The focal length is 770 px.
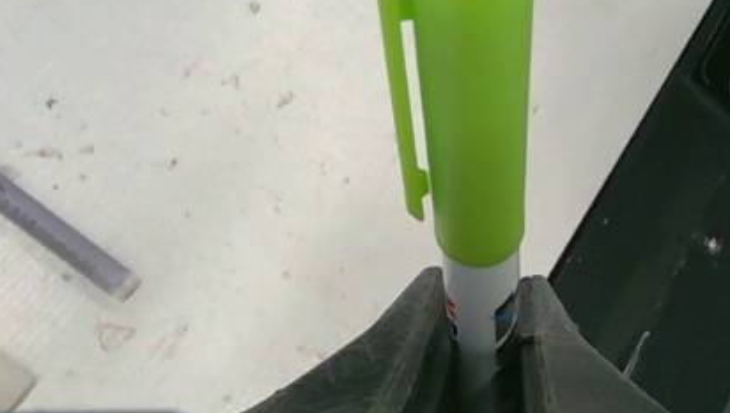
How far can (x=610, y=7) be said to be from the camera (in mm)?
432

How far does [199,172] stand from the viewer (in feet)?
1.13

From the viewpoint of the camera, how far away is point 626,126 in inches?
16.61

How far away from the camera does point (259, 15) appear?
0.36 m

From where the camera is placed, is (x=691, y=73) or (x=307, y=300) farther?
(x=691, y=73)

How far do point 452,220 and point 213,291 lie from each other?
262mm

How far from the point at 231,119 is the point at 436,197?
274mm

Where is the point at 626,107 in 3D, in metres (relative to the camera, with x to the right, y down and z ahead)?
(0.151, -0.057, 0.424)

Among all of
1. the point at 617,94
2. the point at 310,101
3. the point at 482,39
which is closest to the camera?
the point at 482,39

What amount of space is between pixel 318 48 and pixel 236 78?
4.1 cm

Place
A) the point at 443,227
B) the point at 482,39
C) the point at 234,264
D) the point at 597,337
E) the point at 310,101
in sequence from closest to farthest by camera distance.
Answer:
1. the point at 482,39
2. the point at 443,227
3. the point at 234,264
4. the point at 310,101
5. the point at 597,337

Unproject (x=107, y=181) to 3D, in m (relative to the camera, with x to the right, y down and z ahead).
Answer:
(-0.100, -0.010, 0.332)

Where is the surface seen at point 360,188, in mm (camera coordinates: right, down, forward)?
(0, -8, 365)

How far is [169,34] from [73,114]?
0.05m

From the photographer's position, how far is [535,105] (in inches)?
15.91

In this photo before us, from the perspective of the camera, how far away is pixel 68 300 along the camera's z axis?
0.32m

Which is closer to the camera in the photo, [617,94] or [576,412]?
[576,412]

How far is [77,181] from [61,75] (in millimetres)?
44

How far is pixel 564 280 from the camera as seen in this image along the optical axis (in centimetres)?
39.0

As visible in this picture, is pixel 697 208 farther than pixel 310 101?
Yes

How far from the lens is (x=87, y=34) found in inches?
13.39

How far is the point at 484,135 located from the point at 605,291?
1.124ft

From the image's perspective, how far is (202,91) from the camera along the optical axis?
1.150 feet
